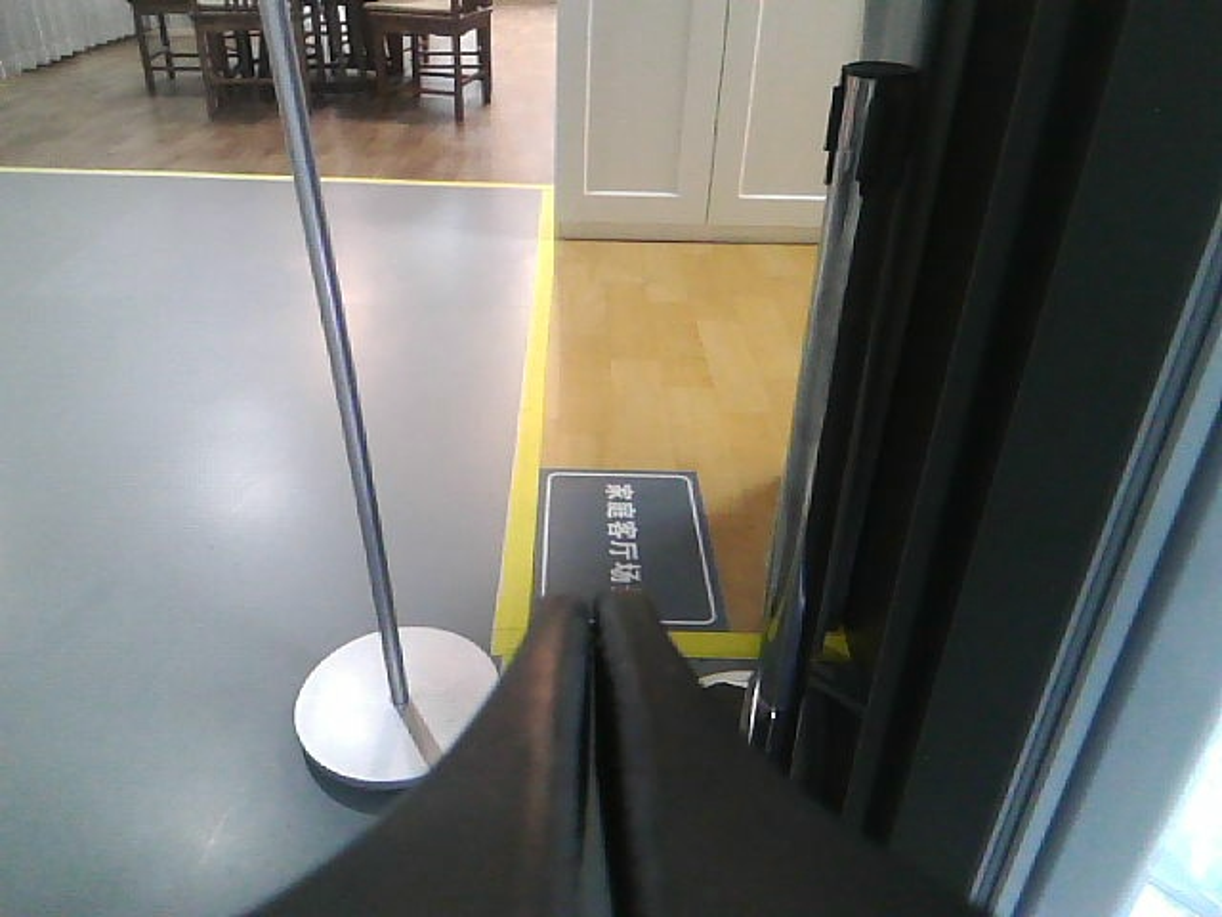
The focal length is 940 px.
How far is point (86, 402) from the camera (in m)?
2.018
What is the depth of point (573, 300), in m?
2.539
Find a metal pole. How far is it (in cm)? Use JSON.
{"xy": [379, 581], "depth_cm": 113.8}
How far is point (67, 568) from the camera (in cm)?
154.2
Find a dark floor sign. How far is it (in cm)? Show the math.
Location: (617, 530)
Endpoints: (537, 547), (711, 551)
Size in the image = sqrt((711 - 537)^2 + (551 - 547)^2) = 174 px
Physical size: about 29.6 cm
Distance = focal length * physical size / size in the image = 940 * 29.6 / 174 = 159.9 cm
